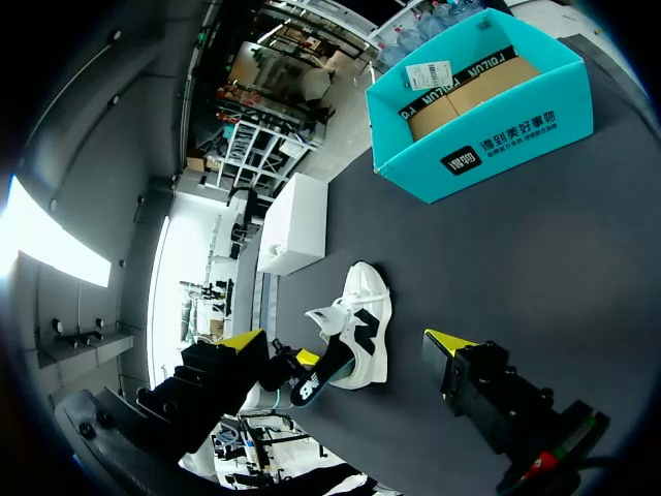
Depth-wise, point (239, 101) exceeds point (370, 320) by 1.87 meters.
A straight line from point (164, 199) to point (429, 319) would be 5.33 meters long.
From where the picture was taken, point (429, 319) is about 0.37 meters away.
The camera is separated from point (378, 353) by 0.42 meters.
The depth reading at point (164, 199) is 3.43 meters.
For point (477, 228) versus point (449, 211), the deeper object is point (449, 211).
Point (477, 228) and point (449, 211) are 0.07 meters apart.
